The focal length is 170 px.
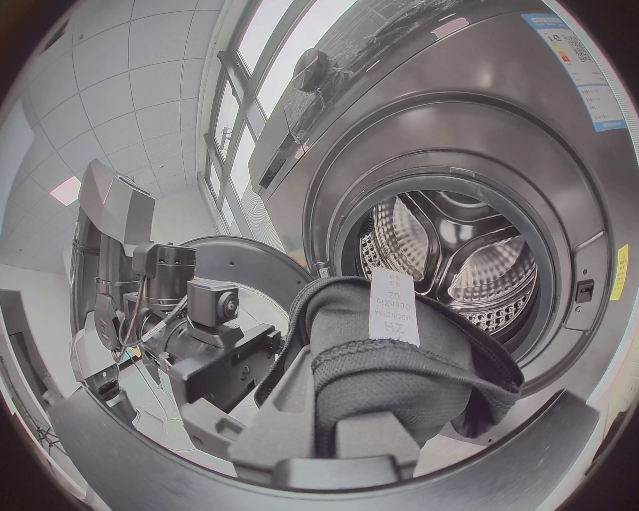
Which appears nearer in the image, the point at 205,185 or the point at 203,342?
the point at 203,342

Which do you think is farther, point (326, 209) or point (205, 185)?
point (205, 185)

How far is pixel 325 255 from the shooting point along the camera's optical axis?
319 millimetres

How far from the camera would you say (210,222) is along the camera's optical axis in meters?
3.47

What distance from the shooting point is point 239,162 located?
6.307 ft

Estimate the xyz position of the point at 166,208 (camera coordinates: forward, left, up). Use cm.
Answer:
(296.2, 338.0, 103.2)

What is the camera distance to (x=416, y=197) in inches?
16.00

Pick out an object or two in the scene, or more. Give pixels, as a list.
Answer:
- garment (399, 380)

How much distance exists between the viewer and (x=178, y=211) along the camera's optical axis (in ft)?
10.20

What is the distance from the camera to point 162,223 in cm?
286.1

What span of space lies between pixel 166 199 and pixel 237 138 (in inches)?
110.94

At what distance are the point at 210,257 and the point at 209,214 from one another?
398.5cm

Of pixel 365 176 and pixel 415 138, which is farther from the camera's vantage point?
pixel 365 176

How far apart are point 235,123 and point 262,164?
1975mm

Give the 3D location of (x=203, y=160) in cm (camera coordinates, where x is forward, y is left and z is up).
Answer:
(288.2, 240.8, 195.9)

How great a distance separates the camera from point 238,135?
1621 mm

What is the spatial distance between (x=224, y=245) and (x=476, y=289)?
62.1 cm

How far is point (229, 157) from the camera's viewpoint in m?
2.02
